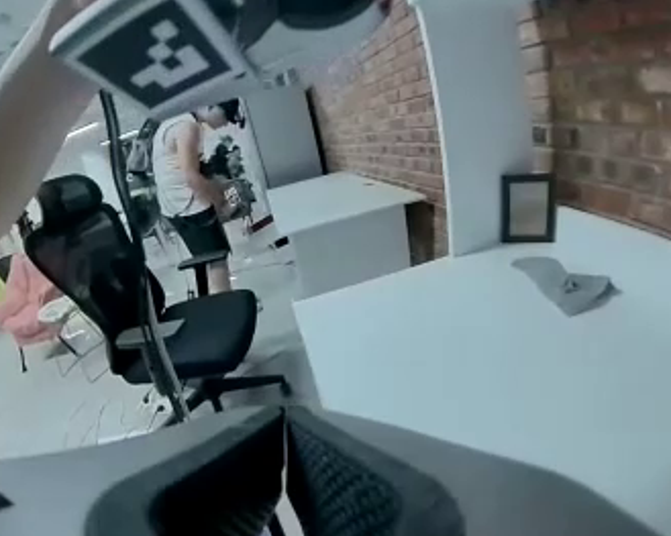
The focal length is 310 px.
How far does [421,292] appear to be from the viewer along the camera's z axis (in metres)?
0.571

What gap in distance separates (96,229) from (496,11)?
139.5 centimetres

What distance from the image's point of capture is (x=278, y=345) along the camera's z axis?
1.692 metres

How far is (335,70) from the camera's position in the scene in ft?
5.638

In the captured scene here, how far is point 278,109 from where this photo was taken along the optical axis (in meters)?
2.328

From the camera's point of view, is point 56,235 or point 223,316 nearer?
point 56,235

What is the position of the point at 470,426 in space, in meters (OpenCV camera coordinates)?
(0.149, 0.171, 0.307)

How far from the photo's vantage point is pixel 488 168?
0.612 m

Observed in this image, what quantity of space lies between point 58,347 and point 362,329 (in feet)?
9.291

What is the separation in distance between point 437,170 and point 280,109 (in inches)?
68.26

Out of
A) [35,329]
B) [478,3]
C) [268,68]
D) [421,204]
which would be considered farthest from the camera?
[35,329]

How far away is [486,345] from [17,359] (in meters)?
3.402

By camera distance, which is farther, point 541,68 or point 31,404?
point 31,404

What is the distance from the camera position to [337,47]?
11.9cm

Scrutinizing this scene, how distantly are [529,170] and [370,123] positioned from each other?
1081mm

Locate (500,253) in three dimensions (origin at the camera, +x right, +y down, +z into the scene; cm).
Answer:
(35.6, -2.9, 63.7)

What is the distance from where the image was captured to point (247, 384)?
4.319 ft

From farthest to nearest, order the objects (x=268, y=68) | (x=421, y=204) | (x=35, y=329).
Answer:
1. (x=35, y=329)
2. (x=421, y=204)
3. (x=268, y=68)

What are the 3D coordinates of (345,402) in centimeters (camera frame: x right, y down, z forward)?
(1.5, 16.8, 37.2)

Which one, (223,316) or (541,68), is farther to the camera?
(223,316)

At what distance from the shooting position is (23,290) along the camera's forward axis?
1.727 m

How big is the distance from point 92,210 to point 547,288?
141.0cm

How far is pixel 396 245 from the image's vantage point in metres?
1.275
